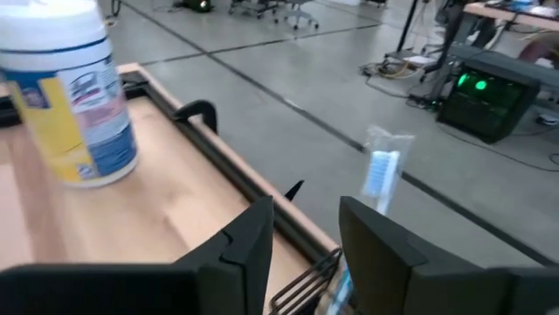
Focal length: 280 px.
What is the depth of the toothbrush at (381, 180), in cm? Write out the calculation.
Physical size ≈ 1.6 cm
Opposite edges: (367, 177), (394, 184)
Size in pixels = √((394 − 367)² + (184 − 177)²) = 28 px
Depth = focal length × physical size ÷ size in pixels = 280 × 1.6 ÷ 28 = 16.0 cm
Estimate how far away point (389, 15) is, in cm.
526.0
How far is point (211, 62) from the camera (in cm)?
290.5
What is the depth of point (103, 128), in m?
0.334
